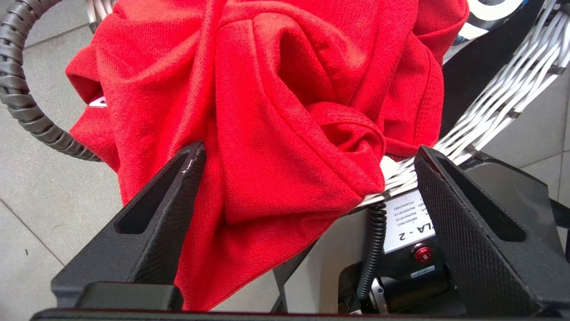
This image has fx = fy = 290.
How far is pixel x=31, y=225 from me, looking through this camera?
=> About 61 centimetres.
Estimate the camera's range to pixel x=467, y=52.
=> 24 centimetres or so.
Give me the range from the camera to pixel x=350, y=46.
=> Pixel x=350, y=46 sits about 14 centimetres away.
